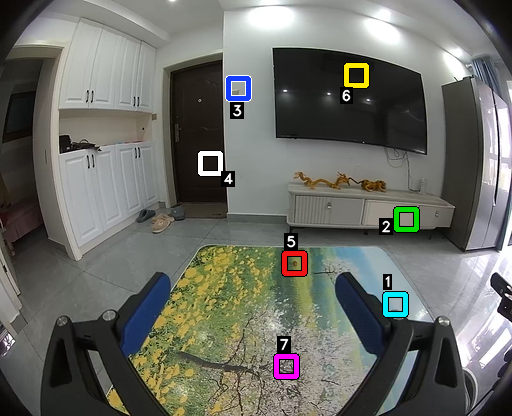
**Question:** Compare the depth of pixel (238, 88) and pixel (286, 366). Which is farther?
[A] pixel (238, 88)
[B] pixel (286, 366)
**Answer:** A

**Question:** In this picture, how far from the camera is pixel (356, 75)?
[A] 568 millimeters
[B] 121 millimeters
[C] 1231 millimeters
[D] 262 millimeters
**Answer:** C

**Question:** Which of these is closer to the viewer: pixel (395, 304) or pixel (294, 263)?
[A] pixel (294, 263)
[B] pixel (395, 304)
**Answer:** B

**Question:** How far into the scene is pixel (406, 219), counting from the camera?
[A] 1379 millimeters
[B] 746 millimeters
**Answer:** A

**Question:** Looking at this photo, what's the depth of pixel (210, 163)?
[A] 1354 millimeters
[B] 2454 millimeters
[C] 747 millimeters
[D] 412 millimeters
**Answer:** B

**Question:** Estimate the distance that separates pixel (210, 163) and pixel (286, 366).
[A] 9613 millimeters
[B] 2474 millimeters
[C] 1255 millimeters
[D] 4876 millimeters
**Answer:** B

